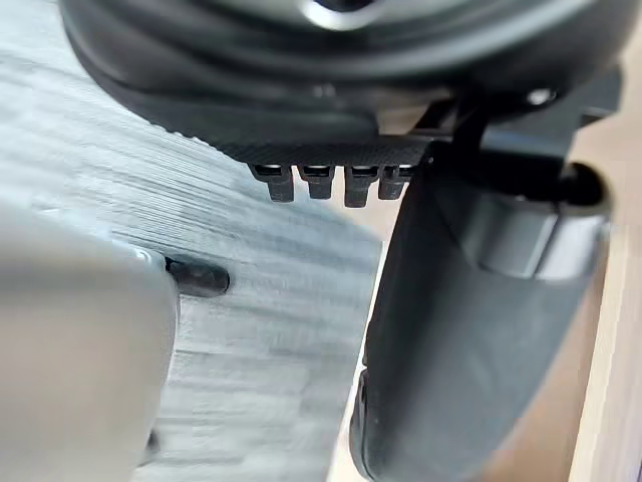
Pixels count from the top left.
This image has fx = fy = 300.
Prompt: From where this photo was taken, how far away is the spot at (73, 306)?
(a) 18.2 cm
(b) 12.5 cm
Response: b

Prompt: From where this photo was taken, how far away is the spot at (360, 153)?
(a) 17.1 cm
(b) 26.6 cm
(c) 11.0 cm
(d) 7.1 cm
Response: d

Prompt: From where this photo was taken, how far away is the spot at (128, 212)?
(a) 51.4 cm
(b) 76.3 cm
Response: a

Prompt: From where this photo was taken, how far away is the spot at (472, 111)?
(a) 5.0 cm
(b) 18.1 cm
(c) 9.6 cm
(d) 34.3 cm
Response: a

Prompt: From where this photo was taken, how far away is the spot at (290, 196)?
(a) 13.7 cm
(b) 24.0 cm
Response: a

